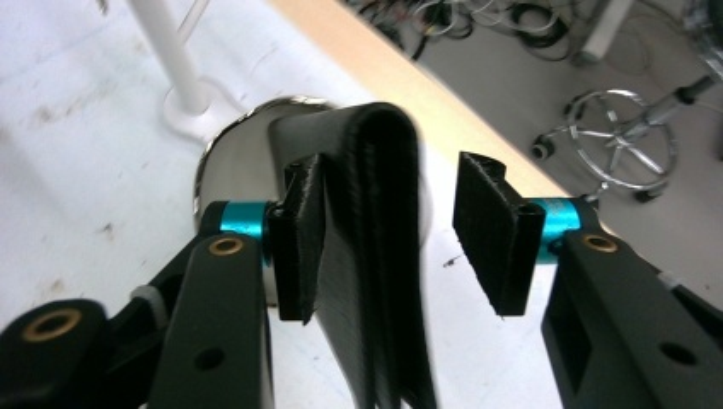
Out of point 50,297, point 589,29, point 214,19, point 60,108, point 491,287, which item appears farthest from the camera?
point 589,29

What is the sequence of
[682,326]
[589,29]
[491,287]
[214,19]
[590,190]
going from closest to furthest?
[682,326]
[491,287]
[214,19]
[590,190]
[589,29]

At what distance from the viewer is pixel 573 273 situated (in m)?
0.07

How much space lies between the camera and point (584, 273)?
6.6 centimetres

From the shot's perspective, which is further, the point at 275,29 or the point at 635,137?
the point at 635,137

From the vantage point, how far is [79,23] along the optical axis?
345mm

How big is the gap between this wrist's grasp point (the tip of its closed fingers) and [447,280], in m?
0.21

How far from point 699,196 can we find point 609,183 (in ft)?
1.02

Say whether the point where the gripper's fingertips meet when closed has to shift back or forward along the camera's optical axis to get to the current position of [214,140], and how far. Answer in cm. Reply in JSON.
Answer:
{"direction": "forward", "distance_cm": 11.7}

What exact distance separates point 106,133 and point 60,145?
35mm

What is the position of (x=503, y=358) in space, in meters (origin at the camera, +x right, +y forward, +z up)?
(0.112, 0.289, -0.121)

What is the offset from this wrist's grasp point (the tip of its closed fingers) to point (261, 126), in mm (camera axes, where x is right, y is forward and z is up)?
(-72, 124, 56)

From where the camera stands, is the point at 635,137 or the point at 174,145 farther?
the point at 635,137

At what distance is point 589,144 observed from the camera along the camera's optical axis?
1.12m

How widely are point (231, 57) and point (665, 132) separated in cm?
128.2

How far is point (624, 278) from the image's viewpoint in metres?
0.06

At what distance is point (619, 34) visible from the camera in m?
1.36

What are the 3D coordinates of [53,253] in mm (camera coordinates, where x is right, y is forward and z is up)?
(-229, 274, -37)

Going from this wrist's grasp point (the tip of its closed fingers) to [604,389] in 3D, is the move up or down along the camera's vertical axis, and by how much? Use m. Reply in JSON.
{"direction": "down", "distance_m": 0.022}

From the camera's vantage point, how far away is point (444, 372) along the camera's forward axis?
0.920 ft

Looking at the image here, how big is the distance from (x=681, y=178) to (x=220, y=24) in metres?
1.39

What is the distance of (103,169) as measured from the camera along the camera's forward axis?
0.30 metres

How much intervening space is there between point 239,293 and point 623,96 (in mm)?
1478

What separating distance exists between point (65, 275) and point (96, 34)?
0.22m

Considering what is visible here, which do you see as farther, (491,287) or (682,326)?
(491,287)

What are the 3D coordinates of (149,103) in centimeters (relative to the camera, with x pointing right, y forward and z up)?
(-18.7, 32.6, 8.9)

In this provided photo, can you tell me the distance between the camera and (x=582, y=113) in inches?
46.33
